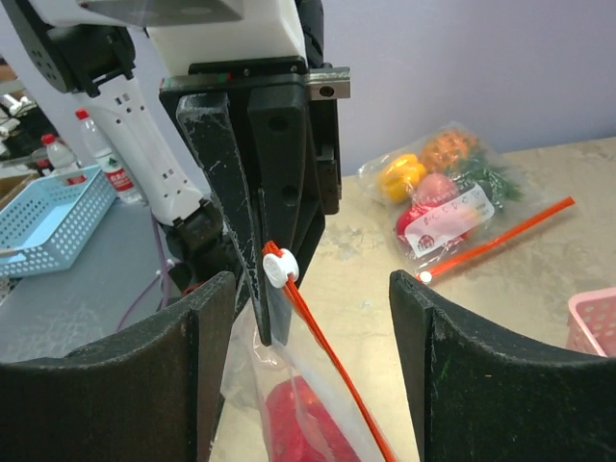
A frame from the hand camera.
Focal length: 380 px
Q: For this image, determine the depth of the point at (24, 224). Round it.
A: 90 centimetres.
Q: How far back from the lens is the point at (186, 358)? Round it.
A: 9 centimetres.
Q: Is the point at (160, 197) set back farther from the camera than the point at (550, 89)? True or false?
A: False.
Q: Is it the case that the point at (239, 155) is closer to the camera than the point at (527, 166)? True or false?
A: True.
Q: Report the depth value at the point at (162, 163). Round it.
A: 49 centimetres.
